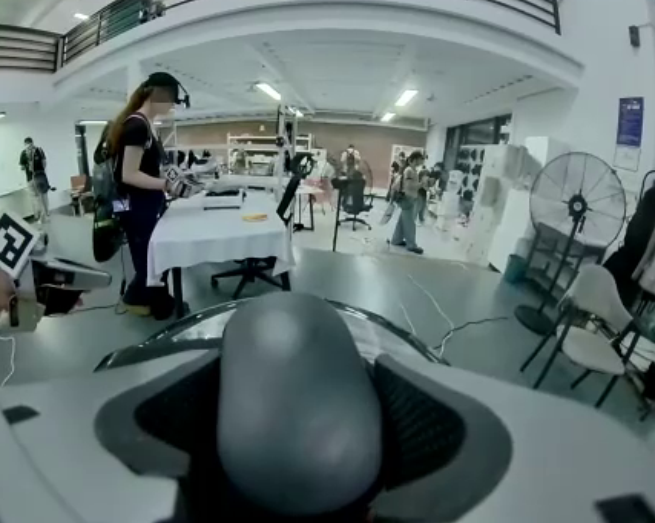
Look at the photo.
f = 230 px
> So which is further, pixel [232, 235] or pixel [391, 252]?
Pixel [391, 252], it's more distant.
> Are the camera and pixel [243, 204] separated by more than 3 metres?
No
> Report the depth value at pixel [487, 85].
2.86 metres from the camera.
